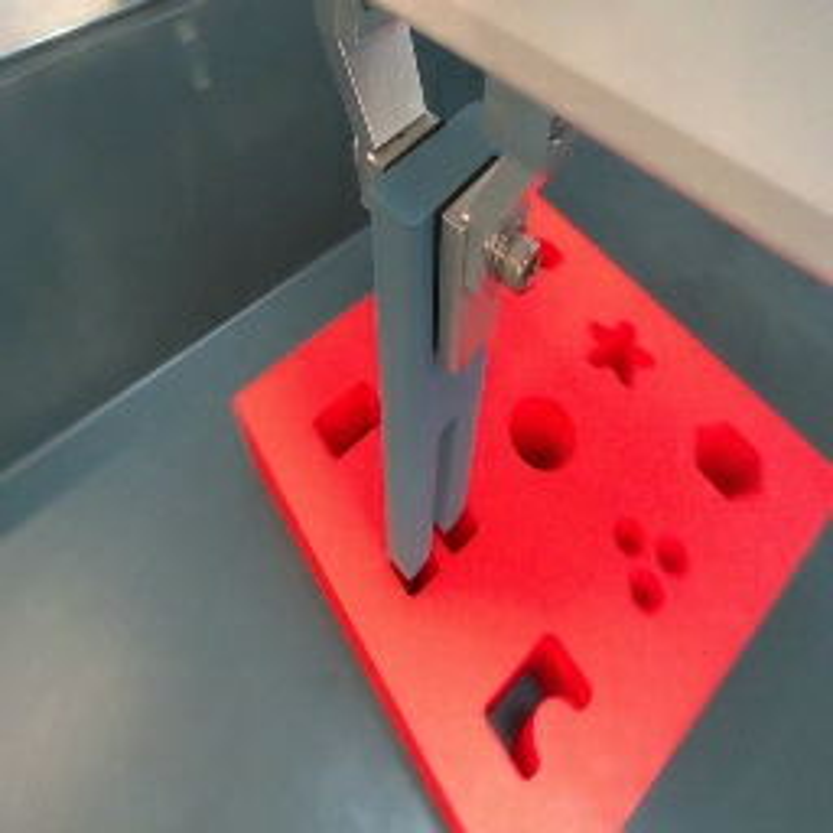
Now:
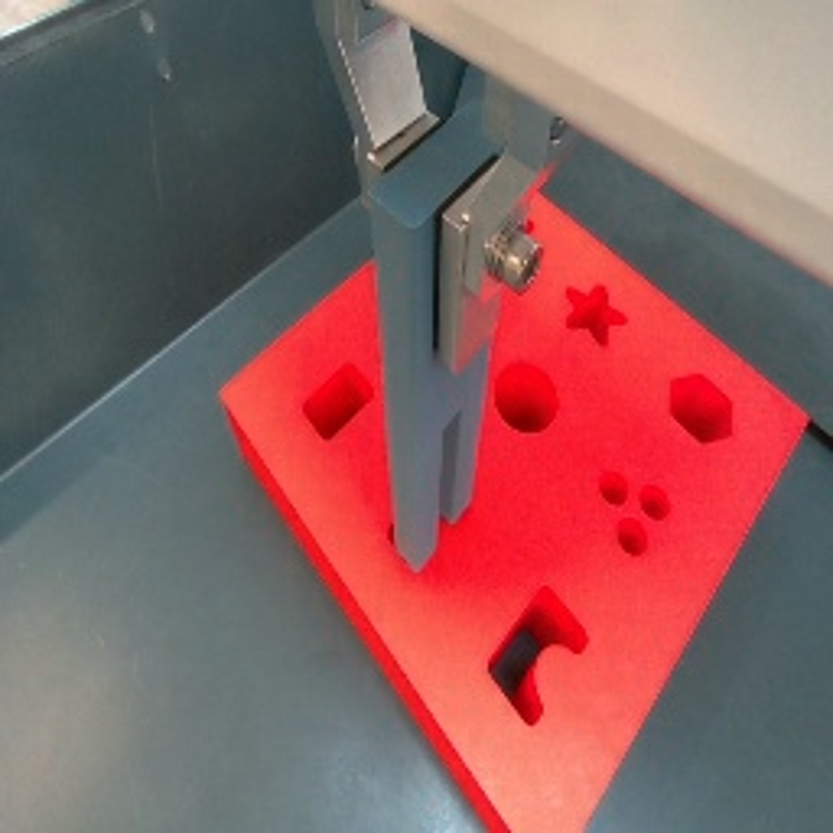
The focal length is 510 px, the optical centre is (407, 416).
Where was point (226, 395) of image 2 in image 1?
[240, 402]
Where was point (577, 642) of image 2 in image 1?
[580, 697]
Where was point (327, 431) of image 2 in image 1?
[336, 449]
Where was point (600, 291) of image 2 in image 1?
[627, 328]
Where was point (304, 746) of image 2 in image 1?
[294, 768]
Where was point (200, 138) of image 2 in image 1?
[231, 146]
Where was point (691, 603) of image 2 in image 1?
[706, 669]
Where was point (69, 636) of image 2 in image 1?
[73, 626]
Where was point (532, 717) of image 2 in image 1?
[528, 771]
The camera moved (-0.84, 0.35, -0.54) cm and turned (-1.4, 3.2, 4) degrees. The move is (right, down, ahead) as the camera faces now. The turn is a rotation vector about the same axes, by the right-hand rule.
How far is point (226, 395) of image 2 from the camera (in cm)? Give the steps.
In image 1: (240, 402)
Lens distortion: small
Without the rotation = (240, 402) rotated by (1.4, -3.2, -4) degrees = (207, 402)
Shift in x = 207 - 226 = -19 px
Pixels from centre = 207 - 407 = -200 px
Depth = (focal length * move right - pixels from centre * move ahead) / shift = (510 * (-0.84) - (-200) * (-0.54)) / (-19) = (-428.4 - 108) / (-19) = -536.4 / (-19) = 28.2 cm
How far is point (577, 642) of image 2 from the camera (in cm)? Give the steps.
In image 1: (580, 697)
Lens distortion: small, but non-square pixels can throw off triangulation
Estimated depth: about 23.1 cm
